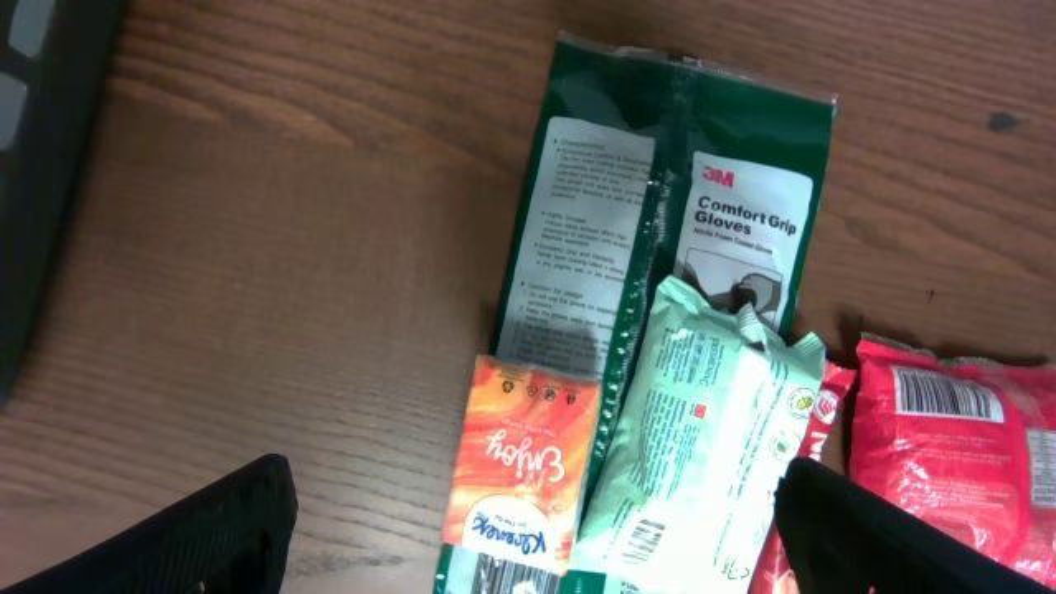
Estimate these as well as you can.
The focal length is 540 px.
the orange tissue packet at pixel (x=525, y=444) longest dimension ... 71 millimeters
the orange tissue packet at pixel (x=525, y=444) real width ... 49 millimeters
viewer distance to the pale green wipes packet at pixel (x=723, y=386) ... 211 millimeters
